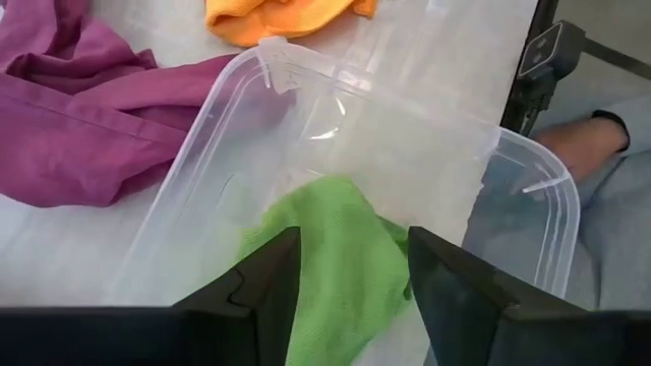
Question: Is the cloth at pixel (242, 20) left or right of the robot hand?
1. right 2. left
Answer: 2

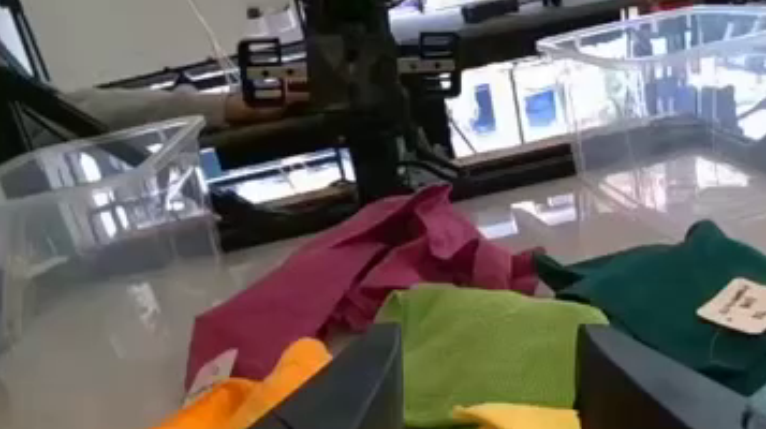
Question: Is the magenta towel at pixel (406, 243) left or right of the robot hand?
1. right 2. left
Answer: 2

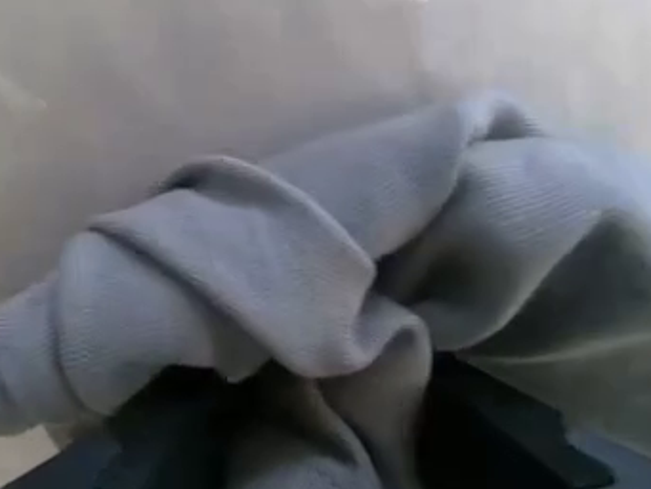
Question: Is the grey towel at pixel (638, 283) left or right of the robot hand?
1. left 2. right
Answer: 2

